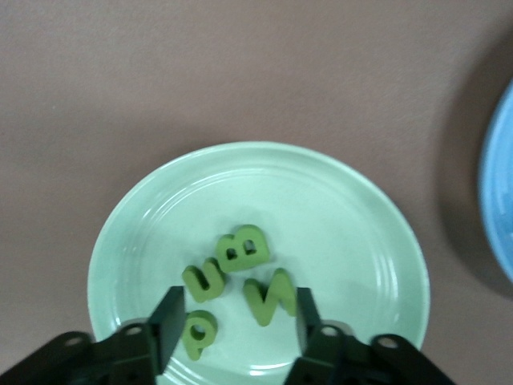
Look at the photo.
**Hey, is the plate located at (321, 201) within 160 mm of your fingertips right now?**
yes

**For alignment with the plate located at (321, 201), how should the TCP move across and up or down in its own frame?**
right by 47 mm, up by 57 mm

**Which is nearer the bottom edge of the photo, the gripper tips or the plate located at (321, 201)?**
the gripper tips

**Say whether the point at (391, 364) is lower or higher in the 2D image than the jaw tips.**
lower

